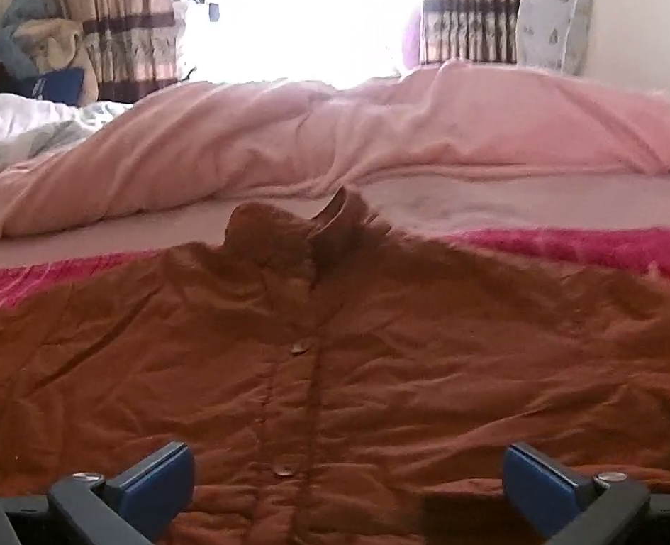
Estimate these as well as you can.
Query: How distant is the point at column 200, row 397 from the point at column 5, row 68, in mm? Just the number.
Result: 2443
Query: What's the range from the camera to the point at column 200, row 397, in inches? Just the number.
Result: 12.1
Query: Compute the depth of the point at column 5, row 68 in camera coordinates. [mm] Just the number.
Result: 1985
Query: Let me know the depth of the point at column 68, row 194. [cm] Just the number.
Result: 72.1
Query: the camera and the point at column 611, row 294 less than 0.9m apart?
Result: Yes
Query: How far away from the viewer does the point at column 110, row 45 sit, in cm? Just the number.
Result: 209.1
